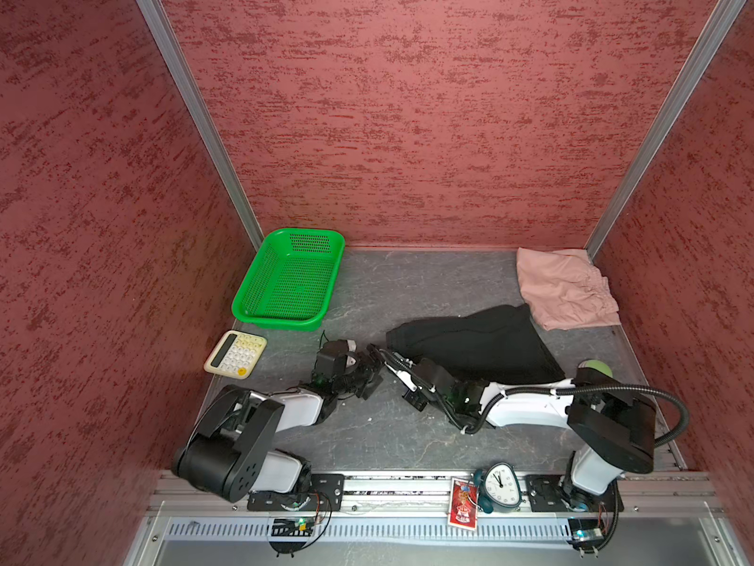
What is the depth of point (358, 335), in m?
1.01
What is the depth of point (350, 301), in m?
1.09
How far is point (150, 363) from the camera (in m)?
0.73
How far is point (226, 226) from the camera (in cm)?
104.5
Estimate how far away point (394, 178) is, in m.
1.04
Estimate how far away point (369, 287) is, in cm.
113.1
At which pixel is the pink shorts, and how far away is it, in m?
(560, 288), 1.087 m
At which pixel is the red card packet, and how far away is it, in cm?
(463, 496), 73.5 cm
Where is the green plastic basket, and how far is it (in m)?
(291, 281), 1.136 m
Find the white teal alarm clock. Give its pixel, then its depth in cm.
(498, 488), 72.9 cm
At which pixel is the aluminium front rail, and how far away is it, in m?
(429, 520), 0.726 m
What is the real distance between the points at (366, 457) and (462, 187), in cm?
79.3
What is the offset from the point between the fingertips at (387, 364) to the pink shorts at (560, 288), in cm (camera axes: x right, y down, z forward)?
53.5, -19.8, 18.2
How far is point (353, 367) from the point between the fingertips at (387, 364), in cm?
12.3
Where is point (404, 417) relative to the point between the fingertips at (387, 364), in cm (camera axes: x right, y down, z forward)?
4.5, 12.2, -4.3
